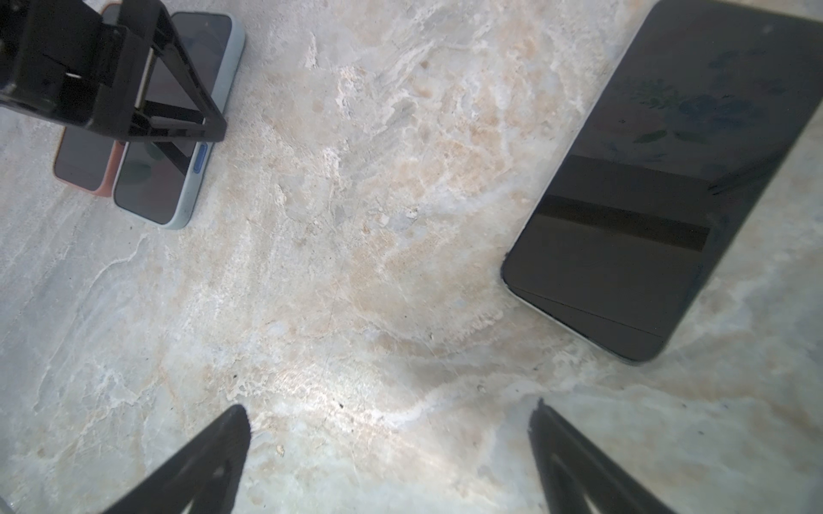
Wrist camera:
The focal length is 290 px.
Needed: the hand-frame displacement taking the fingertips to the phone at 707,104. In inches, please.
Answer:
5.4 in right / 3.4 in up / 2.9 in forward
